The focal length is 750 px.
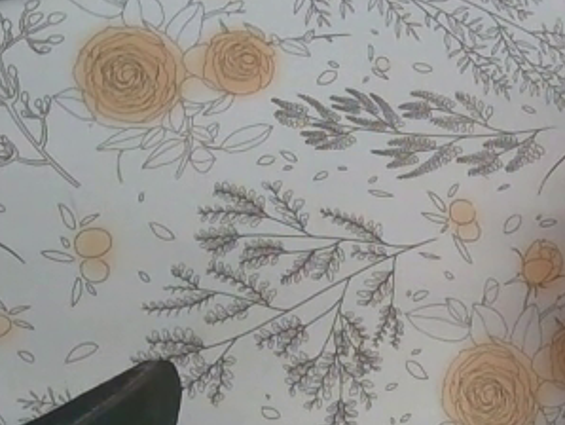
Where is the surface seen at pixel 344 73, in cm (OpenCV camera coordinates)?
(2.5, -5.5, 30.1)

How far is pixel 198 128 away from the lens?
291 millimetres

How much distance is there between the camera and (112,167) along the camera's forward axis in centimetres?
28.5

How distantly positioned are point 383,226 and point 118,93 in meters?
0.111

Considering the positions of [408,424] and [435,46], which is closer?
[408,424]

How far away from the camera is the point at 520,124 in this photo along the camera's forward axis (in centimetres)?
30.1

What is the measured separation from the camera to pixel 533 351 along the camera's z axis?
0.278 m

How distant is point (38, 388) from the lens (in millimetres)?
263

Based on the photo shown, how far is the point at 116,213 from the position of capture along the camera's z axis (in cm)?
28.1

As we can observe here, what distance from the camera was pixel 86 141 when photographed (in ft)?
0.941

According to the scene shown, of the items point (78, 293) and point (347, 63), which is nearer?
point (78, 293)

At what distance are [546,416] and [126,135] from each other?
0.191 m

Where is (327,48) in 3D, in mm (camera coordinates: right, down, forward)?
(18, -64, 303)

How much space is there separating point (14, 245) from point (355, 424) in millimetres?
137

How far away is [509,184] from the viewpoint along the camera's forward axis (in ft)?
0.966

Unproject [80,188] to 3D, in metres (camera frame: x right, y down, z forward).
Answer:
(-0.072, -0.008, 0.282)

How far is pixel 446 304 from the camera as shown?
0.280 m

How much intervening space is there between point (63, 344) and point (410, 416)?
0.127 meters

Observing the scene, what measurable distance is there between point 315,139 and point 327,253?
4.5 cm

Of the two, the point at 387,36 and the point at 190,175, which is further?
the point at 387,36

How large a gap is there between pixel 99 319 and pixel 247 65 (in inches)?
4.37
